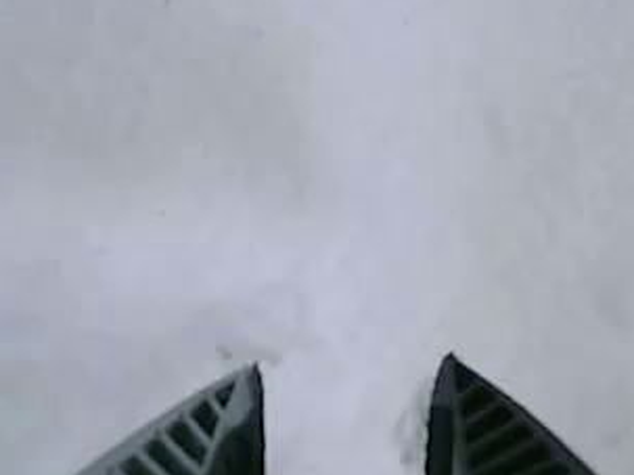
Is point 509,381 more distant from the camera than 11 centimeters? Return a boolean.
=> true
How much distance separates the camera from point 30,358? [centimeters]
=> That's 16.9 centimeters.
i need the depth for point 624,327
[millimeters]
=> Close to 182 millimeters.
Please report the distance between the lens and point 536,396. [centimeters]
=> That's 18.2 centimeters.
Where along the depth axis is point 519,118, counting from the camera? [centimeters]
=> It's about 17.1 centimeters away.
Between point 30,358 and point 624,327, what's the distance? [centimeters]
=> 11.0 centimeters or so.
